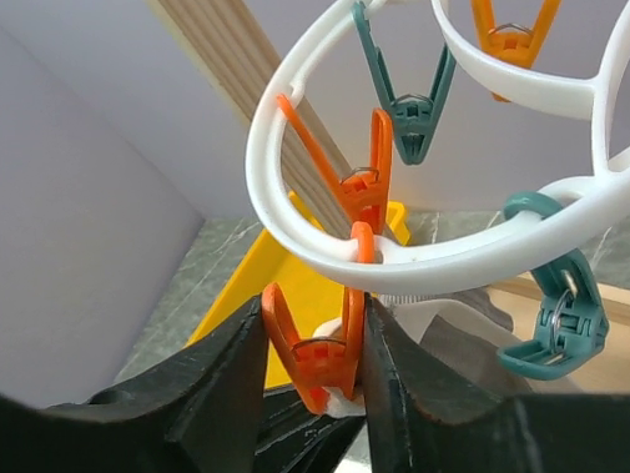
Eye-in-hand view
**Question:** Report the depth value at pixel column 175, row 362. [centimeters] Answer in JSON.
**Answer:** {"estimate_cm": 9}

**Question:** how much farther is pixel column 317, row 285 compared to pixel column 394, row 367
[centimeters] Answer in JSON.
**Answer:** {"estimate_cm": 68}

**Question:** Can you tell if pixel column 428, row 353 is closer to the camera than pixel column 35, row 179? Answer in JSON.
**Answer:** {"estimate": true}

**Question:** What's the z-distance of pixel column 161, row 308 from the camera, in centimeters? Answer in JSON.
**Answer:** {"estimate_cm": 96}

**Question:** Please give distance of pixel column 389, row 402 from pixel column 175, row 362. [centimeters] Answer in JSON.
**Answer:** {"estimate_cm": 4}

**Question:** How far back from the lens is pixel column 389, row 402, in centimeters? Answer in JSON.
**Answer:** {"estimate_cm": 8}

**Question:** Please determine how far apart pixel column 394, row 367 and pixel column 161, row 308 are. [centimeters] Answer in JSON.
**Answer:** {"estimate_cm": 93}

